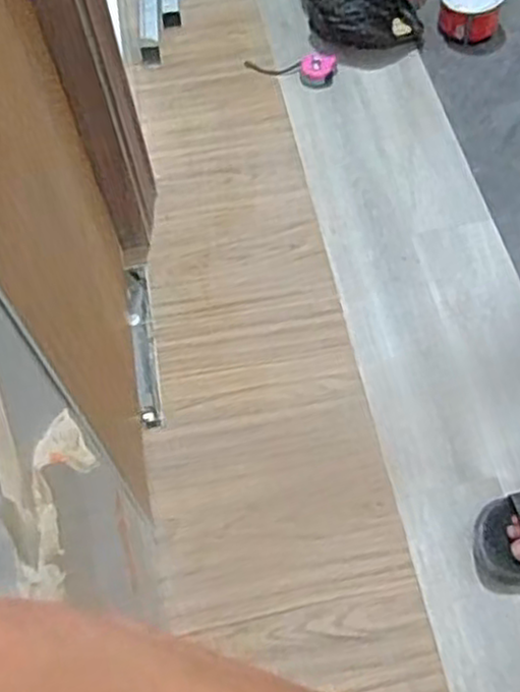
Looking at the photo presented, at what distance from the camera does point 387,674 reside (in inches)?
37.87

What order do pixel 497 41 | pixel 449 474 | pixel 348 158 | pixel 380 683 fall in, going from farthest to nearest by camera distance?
pixel 497 41
pixel 348 158
pixel 449 474
pixel 380 683

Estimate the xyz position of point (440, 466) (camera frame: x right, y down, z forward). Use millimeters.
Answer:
(261, 174, 1087)

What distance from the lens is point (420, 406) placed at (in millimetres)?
1133

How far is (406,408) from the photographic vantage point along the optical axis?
44.58 inches

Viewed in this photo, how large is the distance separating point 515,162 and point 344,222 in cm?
35.4

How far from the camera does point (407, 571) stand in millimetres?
1020

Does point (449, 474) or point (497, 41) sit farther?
point (497, 41)

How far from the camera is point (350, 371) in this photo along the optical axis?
45.66 inches

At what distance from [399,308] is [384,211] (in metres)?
0.199

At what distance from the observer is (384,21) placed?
5.010 ft

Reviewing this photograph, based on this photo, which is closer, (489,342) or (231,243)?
(489,342)

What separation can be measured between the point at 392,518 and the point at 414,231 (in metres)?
0.497

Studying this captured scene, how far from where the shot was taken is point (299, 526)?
41.62 inches

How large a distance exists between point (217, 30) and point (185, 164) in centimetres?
37.1

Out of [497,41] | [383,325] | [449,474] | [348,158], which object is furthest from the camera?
[497,41]

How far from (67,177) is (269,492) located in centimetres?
51.4

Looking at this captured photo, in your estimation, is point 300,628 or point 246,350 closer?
point 300,628

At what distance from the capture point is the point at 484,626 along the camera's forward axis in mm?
985

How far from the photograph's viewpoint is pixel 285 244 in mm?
1285

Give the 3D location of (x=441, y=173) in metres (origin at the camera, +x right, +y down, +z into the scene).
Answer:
(0.331, -0.315, 1.330)

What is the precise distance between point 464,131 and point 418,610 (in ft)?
2.839

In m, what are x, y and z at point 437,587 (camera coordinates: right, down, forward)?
(0.235, 0.319, 1.009)
